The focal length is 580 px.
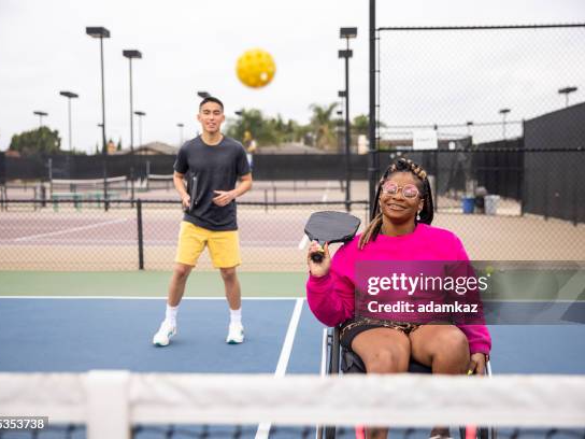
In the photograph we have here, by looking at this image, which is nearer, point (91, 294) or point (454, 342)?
point (454, 342)

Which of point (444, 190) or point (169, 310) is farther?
point (444, 190)

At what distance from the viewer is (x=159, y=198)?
27.7 meters

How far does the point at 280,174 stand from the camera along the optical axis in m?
39.1

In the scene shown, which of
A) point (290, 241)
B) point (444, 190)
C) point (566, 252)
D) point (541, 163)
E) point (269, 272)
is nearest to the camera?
point (269, 272)

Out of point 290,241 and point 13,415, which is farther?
point 290,241

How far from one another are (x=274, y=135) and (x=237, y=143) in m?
65.8

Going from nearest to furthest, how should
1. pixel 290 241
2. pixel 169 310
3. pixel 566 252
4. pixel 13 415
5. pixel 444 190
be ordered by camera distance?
pixel 13 415 < pixel 169 310 < pixel 566 252 < pixel 290 241 < pixel 444 190

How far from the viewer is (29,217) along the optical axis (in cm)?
1762

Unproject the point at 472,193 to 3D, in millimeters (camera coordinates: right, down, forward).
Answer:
(6373, -933, 20621)

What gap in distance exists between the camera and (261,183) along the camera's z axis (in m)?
43.9

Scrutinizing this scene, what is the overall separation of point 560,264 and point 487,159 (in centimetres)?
1451

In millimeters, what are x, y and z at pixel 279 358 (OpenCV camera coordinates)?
(-101, 1047, 4391)

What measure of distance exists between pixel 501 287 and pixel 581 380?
3.02 m

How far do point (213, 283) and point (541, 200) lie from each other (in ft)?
43.5

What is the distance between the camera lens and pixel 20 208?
21211 mm

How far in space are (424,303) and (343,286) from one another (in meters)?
0.39

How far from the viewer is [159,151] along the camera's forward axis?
62.7 metres

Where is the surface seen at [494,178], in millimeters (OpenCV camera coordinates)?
(7777, -1597, 22473)

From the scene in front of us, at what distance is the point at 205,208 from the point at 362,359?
249cm

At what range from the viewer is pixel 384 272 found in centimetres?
272

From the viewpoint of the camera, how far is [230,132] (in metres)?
68.1

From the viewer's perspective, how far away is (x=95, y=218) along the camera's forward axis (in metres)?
17.1
